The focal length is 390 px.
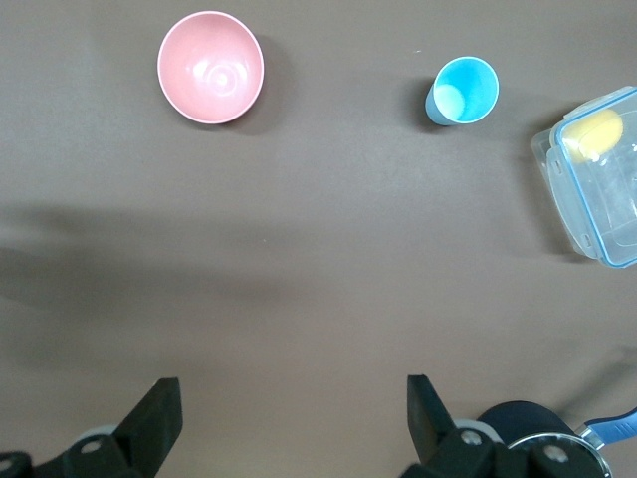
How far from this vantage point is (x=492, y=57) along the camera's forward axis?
51.2 centimetres

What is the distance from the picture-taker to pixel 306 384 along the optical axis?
0.583 metres

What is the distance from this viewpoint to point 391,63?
515 mm

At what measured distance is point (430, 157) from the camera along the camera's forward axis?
0.532 m

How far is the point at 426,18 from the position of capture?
0.507 m

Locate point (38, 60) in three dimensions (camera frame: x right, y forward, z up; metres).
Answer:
(-0.385, 0.521, 0.246)

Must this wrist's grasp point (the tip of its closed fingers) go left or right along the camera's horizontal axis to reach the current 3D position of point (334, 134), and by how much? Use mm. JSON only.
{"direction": "right", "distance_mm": 30}

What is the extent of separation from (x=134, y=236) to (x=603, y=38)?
0.695 m

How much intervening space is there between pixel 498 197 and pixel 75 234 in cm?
60.7

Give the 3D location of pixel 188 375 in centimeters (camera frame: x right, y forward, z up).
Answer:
(-20.1, 58.2, -20.6)

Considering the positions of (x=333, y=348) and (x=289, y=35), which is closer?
(x=289, y=35)

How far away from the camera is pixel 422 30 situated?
1.669 ft

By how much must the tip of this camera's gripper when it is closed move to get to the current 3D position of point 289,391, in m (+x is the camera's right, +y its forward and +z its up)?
(-0.038, 0.421, -0.170)

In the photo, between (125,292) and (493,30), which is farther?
(125,292)

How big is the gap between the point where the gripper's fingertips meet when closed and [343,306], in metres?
0.404

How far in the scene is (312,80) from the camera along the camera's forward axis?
52.0 centimetres

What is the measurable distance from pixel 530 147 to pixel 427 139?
0.143 metres

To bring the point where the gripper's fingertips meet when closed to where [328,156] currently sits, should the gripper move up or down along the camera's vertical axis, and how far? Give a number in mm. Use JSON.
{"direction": "up", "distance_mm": 176}

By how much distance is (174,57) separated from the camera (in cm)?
48.2

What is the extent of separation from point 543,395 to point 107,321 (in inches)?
26.29

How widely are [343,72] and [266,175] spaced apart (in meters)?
0.175

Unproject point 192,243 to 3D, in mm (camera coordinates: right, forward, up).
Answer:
(-185, 553, -4)

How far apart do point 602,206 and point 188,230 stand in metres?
0.554

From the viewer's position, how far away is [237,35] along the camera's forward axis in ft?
1.594
